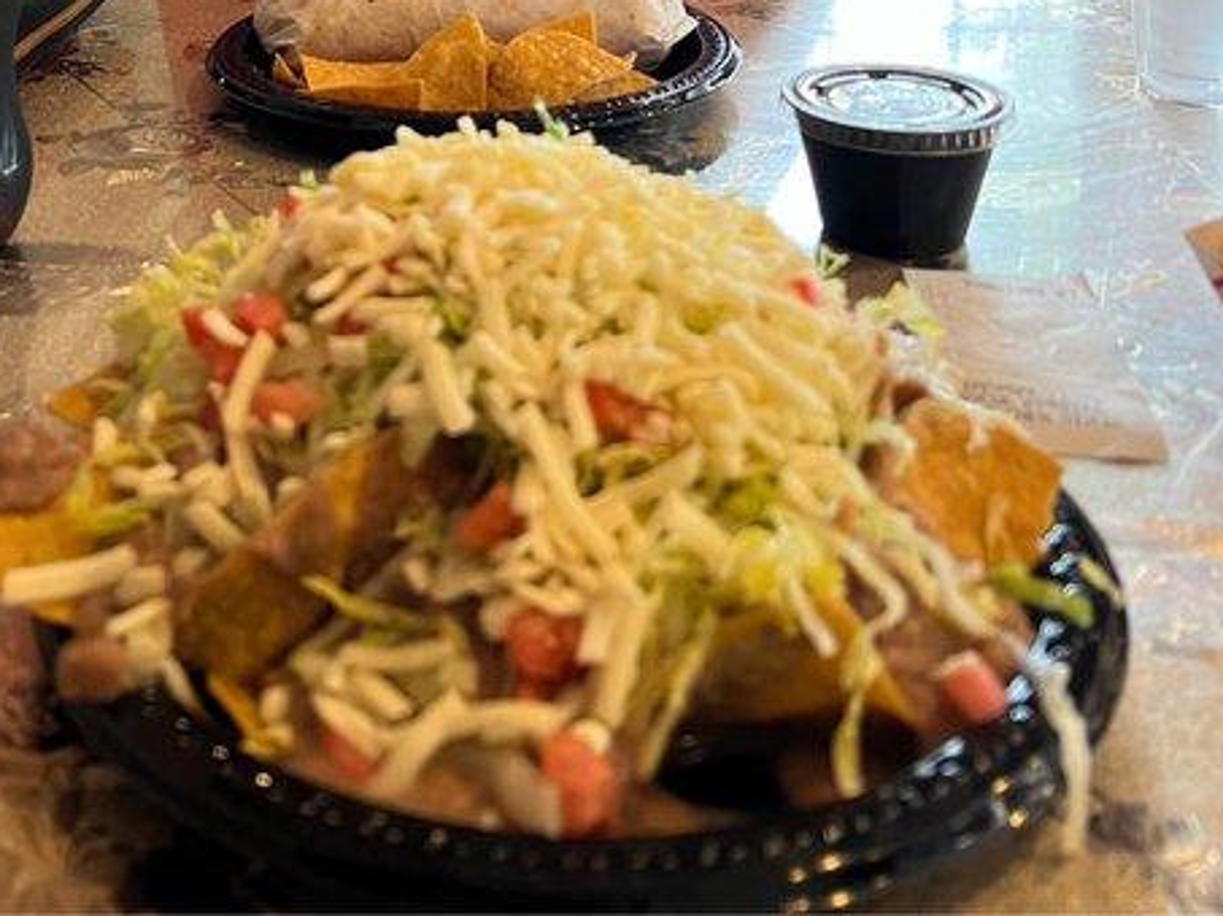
[request] How long is the black plastic plate seen at (379, 122) at its longest point, in cm? Tell me briefly.
[reply] It's about 21.0 centimetres long.
[request] Which is the more distant of the black oval tray seen at (641, 868) and the black plastic plate seen at (379, 122)? Tell me briefly.
[reply] The black plastic plate is the more distant one.
[request] The black oval tray seen at (641, 868) or the black lid on cup: which one's larger? Tell me briefly.
[reply] bigger is the black oval tray
[request] Where along the depth axis is the tortilla chip seen at (784, 674), counting from the camera, in cm? Tell me briefly.
[reply] The depth is 65.8 centimetres.
